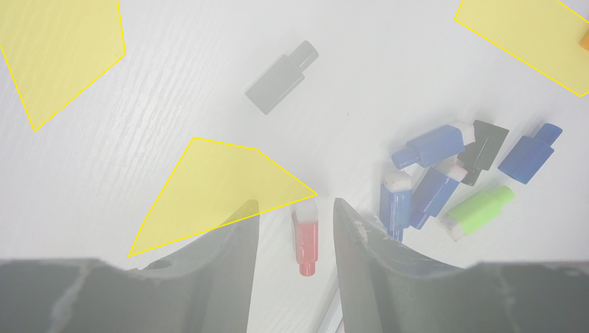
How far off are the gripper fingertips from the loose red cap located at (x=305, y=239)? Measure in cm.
Roughly 1.8 cm.

